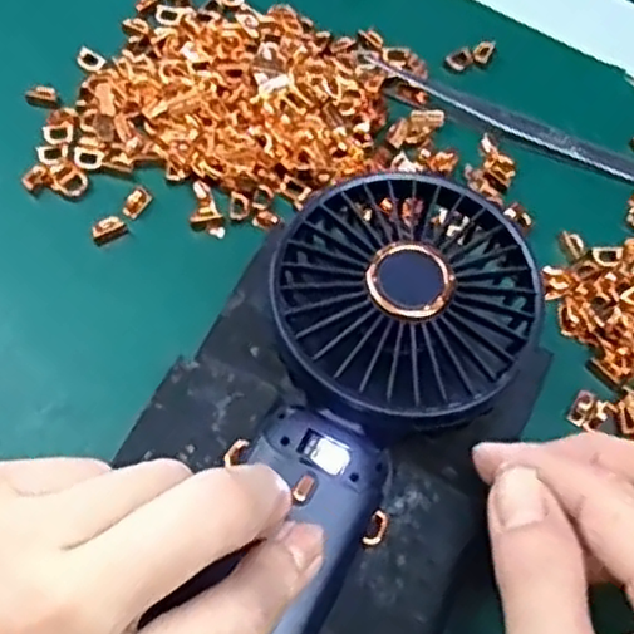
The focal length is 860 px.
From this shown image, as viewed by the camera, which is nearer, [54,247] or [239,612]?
[239,612]

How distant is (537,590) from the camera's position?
20.9cm

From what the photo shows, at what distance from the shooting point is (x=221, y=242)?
1.103 ft

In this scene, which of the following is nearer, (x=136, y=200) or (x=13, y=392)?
(x=13, y=392)

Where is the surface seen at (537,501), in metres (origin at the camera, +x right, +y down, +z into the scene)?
(0.058, 0.049, 0.225)

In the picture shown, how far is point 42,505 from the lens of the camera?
18.9 centimetres

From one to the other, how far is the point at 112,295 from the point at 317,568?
0.478ft

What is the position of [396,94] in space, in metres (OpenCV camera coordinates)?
(0.034, -0.095, 0.368)

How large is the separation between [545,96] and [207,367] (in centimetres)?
20.2

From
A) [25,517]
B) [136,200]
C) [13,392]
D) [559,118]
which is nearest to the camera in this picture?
[25,517]

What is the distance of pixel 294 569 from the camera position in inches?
8.79

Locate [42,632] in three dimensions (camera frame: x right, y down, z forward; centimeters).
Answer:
(-5.5, 6.3, 17.0)

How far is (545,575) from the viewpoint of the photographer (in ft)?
0.690

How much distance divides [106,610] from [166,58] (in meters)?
0.254

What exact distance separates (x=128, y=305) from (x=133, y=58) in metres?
0.112

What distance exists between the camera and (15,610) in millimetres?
172

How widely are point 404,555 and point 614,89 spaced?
239 mm

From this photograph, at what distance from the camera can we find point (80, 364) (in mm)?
316

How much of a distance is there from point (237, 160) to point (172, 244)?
0.140 feet

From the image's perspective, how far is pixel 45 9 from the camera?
42.5 centimetres

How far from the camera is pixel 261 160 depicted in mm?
344

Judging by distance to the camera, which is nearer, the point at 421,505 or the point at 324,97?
the point at 421,505

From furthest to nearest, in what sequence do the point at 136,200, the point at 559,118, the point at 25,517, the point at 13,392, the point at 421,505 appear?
the point at 559,118
the point at 136,200
the point at 13,392
the point at 421,505
the point at 25,517
